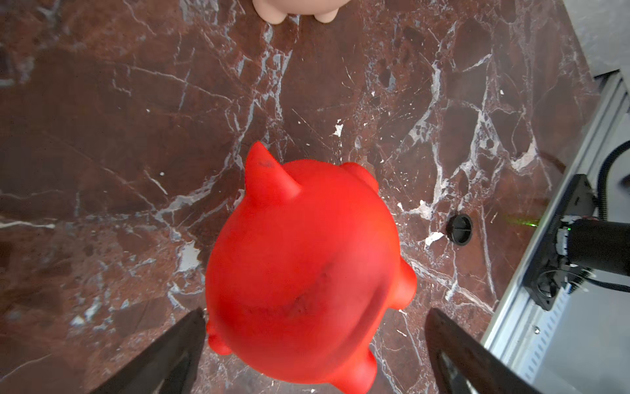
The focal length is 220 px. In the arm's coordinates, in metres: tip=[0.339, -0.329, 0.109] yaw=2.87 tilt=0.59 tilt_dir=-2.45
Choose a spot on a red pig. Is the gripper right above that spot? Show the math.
Red pig: at (307, 255)
Spot straight below the gripper: (313, 320)
Offset right in the image ≈ -0.002 m
Offset up in the image ≈ 0.026 m
Image right, in the arm's axes = (cos(yaw), sin(yaw)) = (cos(2.87), sin(2.87)) = (-0.963, 0.268)
Image up, in the arm's axes = (-sin(yaw), cos(yaw)) = (-0.268, -0.963)
Move = offset right × image right + offset up × image up = -0.002 × (-0.963, 0.268) + 0.026 × (-0.268, -0.963) = (-0.005, -0.026) m
Target = tip + move = (0.339, -0.329) + (-0.005, -0.026) = (0.334, -0.355) m
Length of the move = √((-0.005)² + (-0.026)²) = 0.026 m
Lined up (within 0.02 m)? 0.026 ≥ 0.02, so no
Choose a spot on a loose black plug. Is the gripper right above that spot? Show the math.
Loose black plug: at (460, 229)
Spot straight below the gripper: (313, 320)
Offset right in the image ≈ 0.218 m
Offset up in the image ≈ 0.014 m
Image right, in the arm's axes = (cos(yaw), sin(yaw)) = (cos(2.87), sin(2.87)) = (-0.963, 0.268)
Image up, in the arm's axes = (-sin(yaw), cos(yaw)) = (-0.268, -0.963)
Move = offset right × image right + offset up × image up = 0.218 × (-0.963, 0.268) + 0.014 × (-0.268, -0.963) = (-0.214, 0.045) m
Target = tip + move = (0.339, -0.329) + (-0.214, 0.045) = (0.125, -0.284) m
Length of the move = √((-0.214)² + 0.045²) = 0.219 m
Lined up (within 0.02 m)? 0.219 ≥ 0.02, so no
